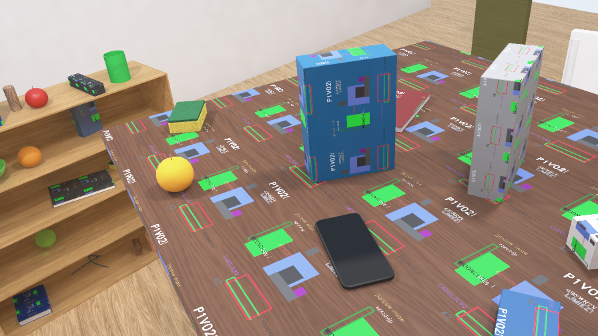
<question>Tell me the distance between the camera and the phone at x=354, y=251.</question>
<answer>The camera sees the phone at x=354, y=251 at a depth of 27.7 inches.</answer>
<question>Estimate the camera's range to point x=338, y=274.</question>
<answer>Relative to the camera, point x=338, y=274 sits at a depth of 26.3 inches.</answer>
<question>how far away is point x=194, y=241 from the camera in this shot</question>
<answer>Relative to the camera, point x=194, y=241 sits at a depth of 30.2 inches.</answer>
